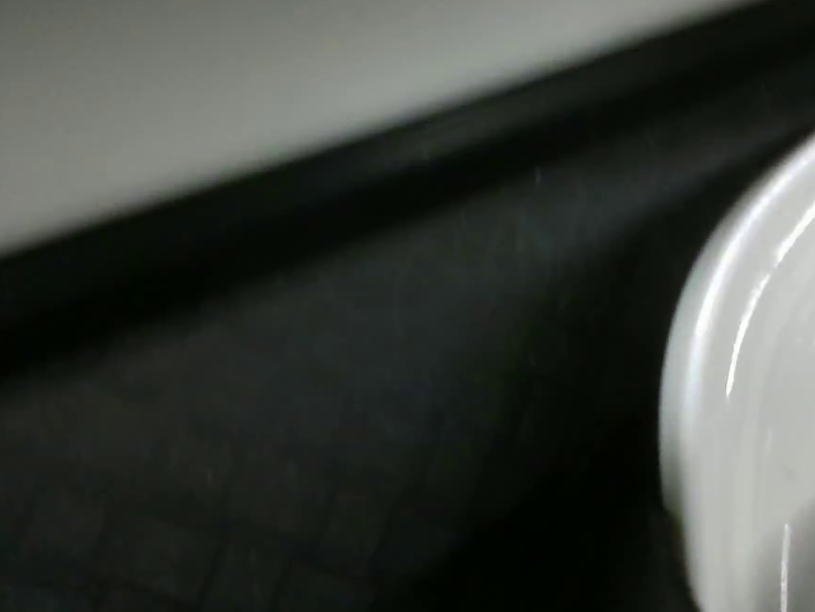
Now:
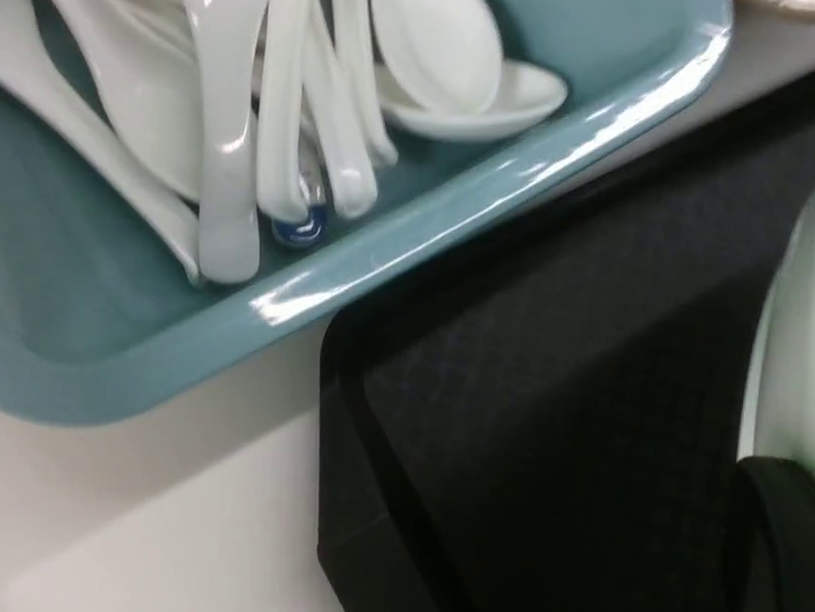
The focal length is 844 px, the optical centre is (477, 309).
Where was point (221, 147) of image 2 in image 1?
out of view
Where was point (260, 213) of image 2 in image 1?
out of view
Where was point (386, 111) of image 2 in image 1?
out of view
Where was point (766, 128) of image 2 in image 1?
out of view
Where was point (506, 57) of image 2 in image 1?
out of view
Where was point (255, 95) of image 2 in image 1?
out of view
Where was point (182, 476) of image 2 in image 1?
out of view
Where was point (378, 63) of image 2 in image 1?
out of view
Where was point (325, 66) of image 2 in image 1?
out of view
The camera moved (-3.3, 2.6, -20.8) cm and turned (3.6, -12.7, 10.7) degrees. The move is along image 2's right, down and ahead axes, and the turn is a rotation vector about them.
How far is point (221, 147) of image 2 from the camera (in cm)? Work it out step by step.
Same point in image 1: out of view, so can't triangulate
Estimated depth ≈ 26.9 cm
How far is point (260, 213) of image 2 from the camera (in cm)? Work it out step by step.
Same point in image 1: out of view, so can't triangulate
Estimated depth ≈ 28.2 cm
